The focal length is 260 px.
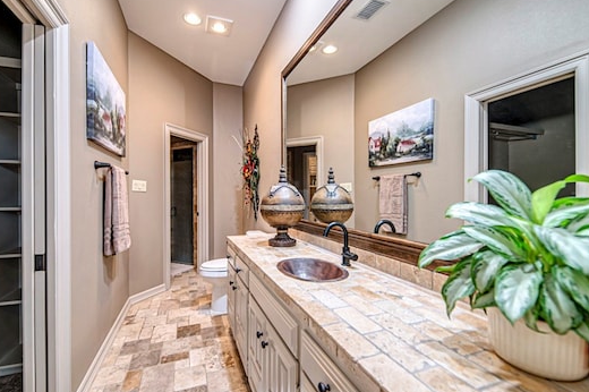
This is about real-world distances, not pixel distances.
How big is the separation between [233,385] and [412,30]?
6.91 ft

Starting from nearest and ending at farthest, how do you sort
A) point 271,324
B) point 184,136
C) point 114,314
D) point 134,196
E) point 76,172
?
point 271,324 < point 76,172 < point 114,314 < point 134,196 < point 184,136

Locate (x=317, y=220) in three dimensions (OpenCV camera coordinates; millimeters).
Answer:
(152, 180, 1870)

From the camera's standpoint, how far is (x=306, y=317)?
0.77 meters

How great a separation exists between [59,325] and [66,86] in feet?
3.84

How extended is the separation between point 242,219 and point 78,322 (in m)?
2.49

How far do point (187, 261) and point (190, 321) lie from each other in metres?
2.27

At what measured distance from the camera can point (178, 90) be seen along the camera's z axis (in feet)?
10.6

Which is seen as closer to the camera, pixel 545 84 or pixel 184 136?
pixel 545 84

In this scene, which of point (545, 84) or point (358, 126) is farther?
point (358, 126)

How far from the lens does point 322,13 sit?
1.79 metres

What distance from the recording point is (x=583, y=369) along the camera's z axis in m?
0.52

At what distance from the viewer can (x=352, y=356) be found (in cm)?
57

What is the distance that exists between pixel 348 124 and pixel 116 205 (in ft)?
5.75

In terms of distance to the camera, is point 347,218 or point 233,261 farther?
point 233,261

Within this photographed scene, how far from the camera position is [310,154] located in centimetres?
194

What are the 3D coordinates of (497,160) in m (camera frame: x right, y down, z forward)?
(0.63, -0.11, 0.88)

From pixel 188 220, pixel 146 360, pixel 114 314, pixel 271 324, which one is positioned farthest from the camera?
pixel 188 220

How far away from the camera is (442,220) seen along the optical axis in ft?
3.34

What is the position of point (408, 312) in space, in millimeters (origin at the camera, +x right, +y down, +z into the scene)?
(337, 353, 802)

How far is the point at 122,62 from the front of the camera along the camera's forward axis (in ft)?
7.99

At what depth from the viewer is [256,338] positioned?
1291mm

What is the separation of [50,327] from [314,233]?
1.55 m
